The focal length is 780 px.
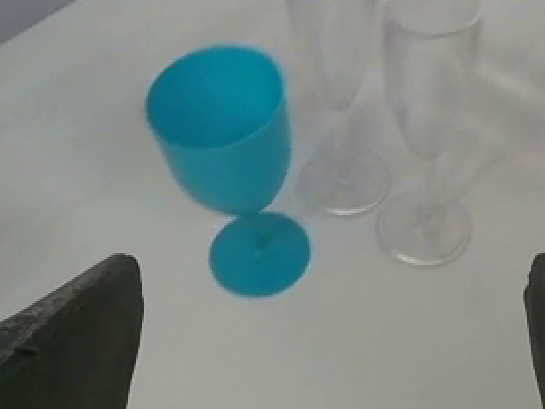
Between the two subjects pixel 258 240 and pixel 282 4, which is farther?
pixel 282 4

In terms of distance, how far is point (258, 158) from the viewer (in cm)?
44.6

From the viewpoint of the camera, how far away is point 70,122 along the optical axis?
0.691 meters

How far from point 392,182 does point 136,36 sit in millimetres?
302

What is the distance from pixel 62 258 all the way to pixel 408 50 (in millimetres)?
322

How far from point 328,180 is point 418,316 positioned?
0.138 m

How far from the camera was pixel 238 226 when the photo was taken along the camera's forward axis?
59.7 cm

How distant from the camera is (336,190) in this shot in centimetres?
60.9

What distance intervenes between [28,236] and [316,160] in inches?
9.08

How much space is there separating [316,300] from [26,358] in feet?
1.512

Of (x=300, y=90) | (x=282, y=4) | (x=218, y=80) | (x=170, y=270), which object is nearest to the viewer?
(x=218, y=80)

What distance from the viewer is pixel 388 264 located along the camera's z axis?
1.845 feet

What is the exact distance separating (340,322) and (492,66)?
0.932 ft

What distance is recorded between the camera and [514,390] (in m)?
0.492

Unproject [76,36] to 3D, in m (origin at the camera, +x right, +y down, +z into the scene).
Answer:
(-0.187, -0.162, 0.763)

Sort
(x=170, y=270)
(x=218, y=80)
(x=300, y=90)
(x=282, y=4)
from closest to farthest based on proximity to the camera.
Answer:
(x=218, y=80)
(x=170, y=270)
(x=300, y=90)
(x=282, y=4)

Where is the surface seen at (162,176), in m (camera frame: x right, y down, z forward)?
(-0.087, -0.023, 0.640)

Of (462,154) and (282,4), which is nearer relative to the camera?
(462,154)

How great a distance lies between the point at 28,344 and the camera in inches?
3.99

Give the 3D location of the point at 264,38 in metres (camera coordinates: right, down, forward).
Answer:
(-0.007, -0.155, 0.730)

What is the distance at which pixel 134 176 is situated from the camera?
644mm

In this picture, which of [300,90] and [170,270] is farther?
[300,90]

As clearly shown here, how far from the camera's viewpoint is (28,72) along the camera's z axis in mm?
737
